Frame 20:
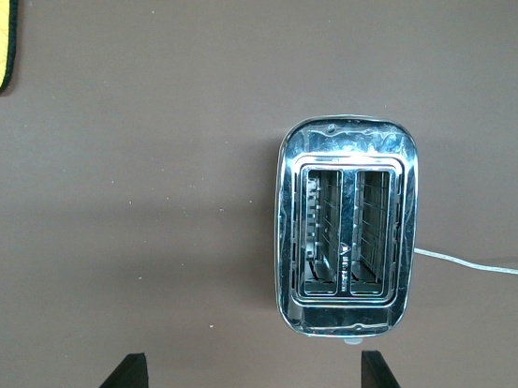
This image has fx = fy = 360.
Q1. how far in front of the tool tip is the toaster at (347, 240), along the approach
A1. 239 mm.

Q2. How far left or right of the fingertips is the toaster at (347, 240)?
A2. 89 mm to the right.

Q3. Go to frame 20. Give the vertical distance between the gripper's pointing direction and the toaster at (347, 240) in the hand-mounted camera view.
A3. 17 mm up.

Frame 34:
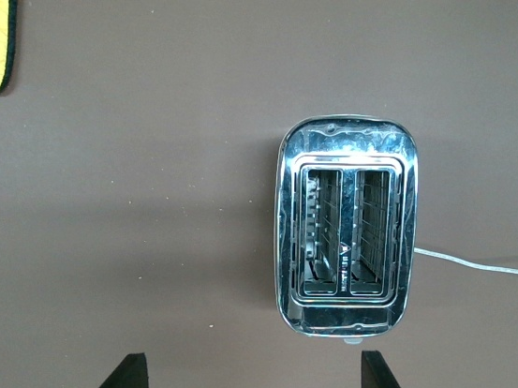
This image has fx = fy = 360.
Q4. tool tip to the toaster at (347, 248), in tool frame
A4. 89 mm to the right, 7 mm up and 239 mm forward.

